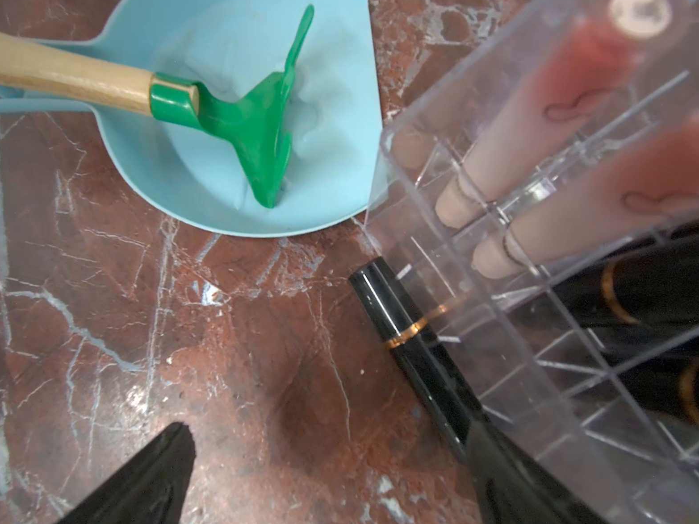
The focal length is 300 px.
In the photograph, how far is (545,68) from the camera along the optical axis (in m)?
0.07

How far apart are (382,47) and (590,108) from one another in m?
0.13

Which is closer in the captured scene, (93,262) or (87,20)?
(93,262)

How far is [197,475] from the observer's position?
12.4cm

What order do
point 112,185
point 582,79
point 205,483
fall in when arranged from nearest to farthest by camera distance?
point 582,79, point 205,483, point 112,185

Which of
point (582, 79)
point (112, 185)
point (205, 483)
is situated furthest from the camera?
point (112, 185)

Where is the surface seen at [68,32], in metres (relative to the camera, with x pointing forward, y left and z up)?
(0.167, 0.167, 0.127)

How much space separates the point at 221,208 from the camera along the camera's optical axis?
0.469ft

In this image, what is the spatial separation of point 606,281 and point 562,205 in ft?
0.08

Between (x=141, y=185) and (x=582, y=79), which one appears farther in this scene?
(x=141, y=185)

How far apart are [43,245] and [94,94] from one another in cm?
7.9

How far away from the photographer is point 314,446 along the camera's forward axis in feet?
0.42

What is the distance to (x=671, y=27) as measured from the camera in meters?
0.06

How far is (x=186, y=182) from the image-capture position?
0.14m

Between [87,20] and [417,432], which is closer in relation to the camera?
[417,432]

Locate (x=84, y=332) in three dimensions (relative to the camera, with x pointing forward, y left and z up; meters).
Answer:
(0.134, 0.126, -0.031)

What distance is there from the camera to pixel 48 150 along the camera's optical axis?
15.2 centimetres

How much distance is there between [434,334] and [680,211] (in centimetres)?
7.5

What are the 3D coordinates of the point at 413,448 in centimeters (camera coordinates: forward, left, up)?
(12.8, -2.6, -7.3)

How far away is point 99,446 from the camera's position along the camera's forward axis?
0.409 ft

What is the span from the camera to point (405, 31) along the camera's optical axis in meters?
0.17

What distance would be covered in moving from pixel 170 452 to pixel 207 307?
2.66 inches

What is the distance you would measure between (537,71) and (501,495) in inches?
3.97
